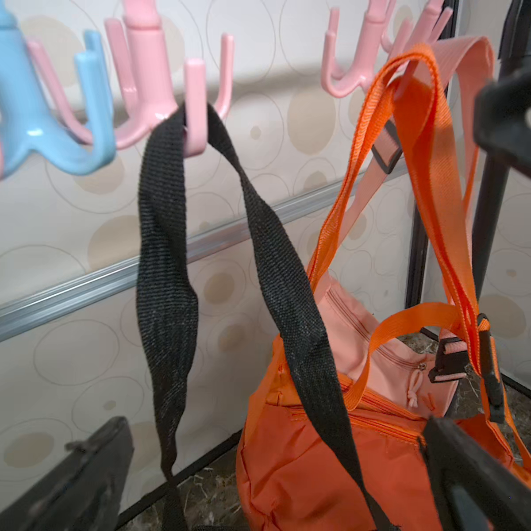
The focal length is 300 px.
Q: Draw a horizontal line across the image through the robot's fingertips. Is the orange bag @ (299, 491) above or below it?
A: below
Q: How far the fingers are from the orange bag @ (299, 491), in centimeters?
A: roughly 24.7 cm
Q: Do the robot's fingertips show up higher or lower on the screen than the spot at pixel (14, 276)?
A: lower
